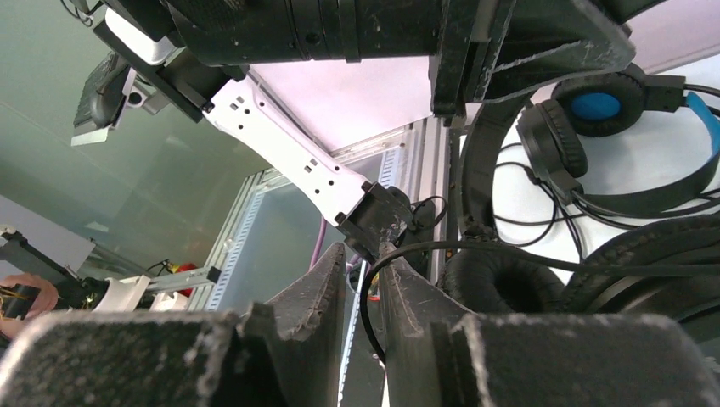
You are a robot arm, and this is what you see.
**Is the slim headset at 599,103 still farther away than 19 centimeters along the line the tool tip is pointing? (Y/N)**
Y.

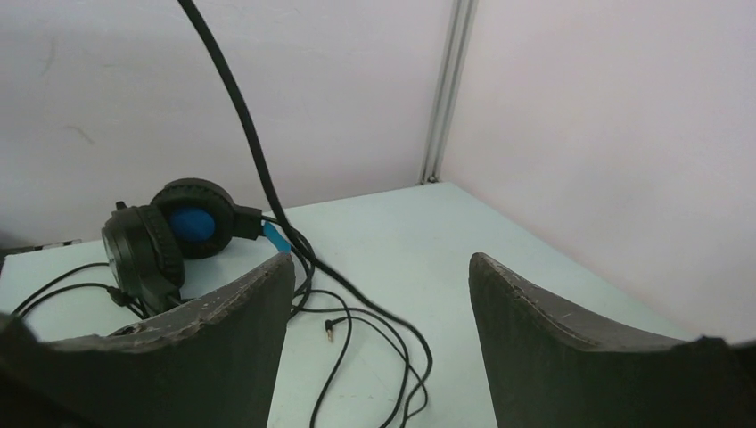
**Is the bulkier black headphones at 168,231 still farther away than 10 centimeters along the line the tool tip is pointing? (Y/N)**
Y.

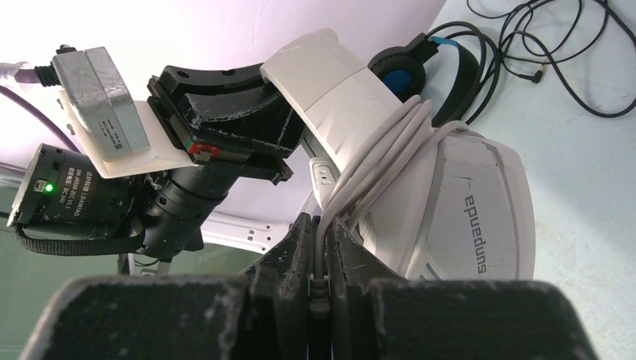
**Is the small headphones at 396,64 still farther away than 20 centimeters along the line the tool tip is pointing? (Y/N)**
Y.

